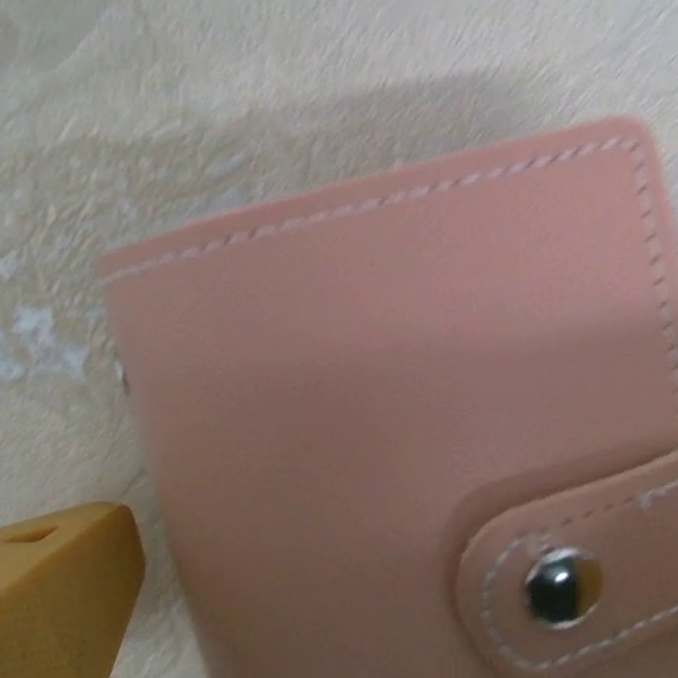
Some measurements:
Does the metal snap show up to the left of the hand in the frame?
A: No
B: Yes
A
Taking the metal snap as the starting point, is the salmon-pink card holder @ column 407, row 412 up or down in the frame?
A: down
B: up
B
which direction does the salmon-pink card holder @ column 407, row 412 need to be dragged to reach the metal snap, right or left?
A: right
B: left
A
